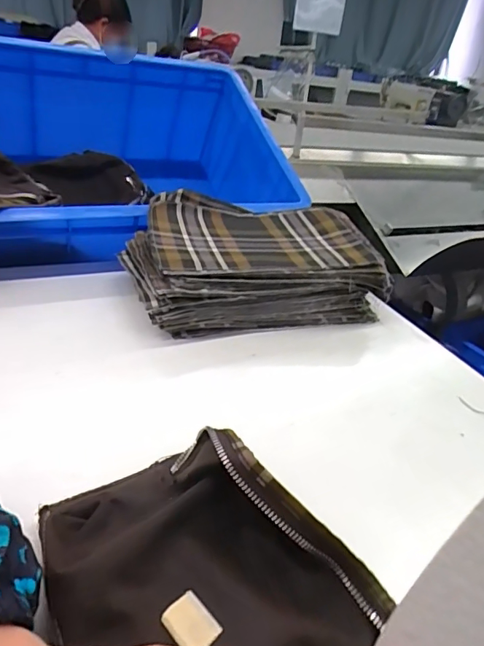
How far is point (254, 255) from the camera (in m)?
0.529
